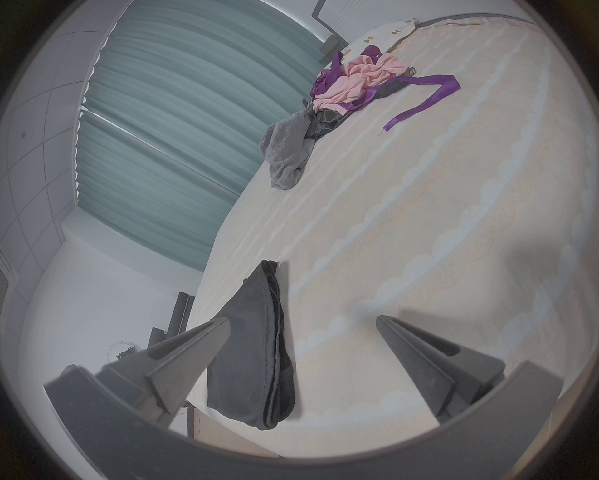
1. Range to the surface at (315, 281)?
about 18.8 cm
2. Guess how far the surface at (195, 287) is from the lens.
about 224.8 cm
3. How far away from the viewer does the surface at (182, 169) sit?
about 140.2 cm
4. What is the depth value of the surface at (395, 322)?
about 7.5 cm
